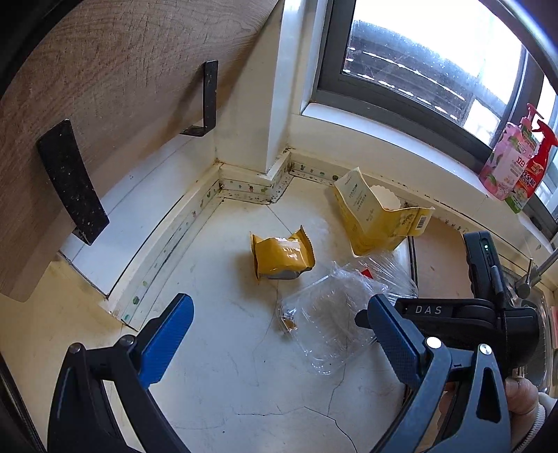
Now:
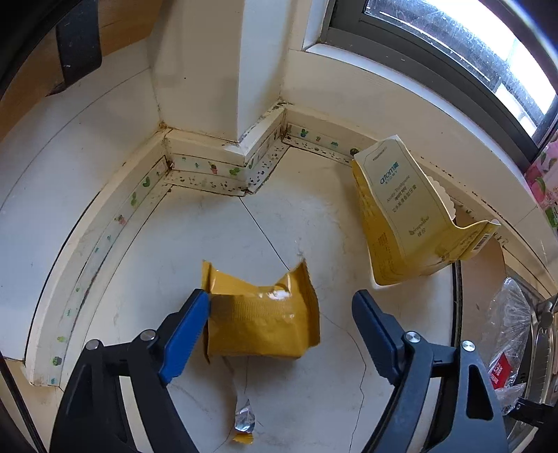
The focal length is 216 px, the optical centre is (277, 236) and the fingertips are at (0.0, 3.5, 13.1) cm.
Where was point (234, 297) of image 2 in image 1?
[270, 239]
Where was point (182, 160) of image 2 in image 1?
[230, 183]
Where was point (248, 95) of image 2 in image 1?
[272, 141]
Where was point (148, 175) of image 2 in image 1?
[209, 190]
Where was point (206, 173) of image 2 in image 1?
[245, 191]
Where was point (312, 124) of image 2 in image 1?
[307, 161]
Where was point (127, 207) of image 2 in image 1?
[198, 207]
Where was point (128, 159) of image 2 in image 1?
[199, 178]
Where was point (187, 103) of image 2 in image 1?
[236, 149]
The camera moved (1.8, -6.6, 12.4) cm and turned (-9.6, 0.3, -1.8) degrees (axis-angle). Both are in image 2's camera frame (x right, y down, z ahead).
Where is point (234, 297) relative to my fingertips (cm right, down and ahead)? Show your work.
In image 1: (270, 239)
Lens distortion: small
With the camera's turn undone = (270, 239) rotated by (9.6, -0.3, 1.8) degrees = (269, 202)
Disparity in y = 202 - 297 = -95 px
Pixels from centre = 202 - 236 = -34 px
Depth = (focal length × move down - pixels from centre × move ahead) / disparity = (216 × (-6.6) - (-34) × 12.4) / (-95) = (-1425.6 - (-421.6)) / (-95) = -1004 / (-95) = 10.6 cm
Right of the camera ≈ -2.2 cm
Down from the camera ≈ 3.2 cm
From the fingertips = (right, down, depth) - fingertips = (-2.2, 3.2, 10.6) - (0.0, 3.5, 13.1) = (-2.2, -0.3, -2.5) cm
Would the fingertips close on that exact spot? maybe
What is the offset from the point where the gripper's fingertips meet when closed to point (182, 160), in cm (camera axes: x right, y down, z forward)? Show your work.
In image 1: (230, 183)
Lens distortion: too large to triangulate
Depth ≈ 17.9 cm
Right of the camera ≈ -8.9 cm
Down from the camera ≈ -7.1 cm
From the fingertips = (right, down, depth) - fingertips = (-8.9, -7.1, 17.9) - (0.0, 3.5, 13.1) = (-8.9, -10.6, 4.8) cm
Would the fingertips close on that exact spot? no
